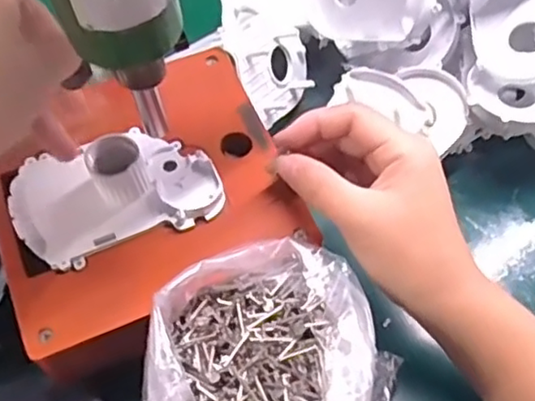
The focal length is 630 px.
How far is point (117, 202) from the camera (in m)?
0.310
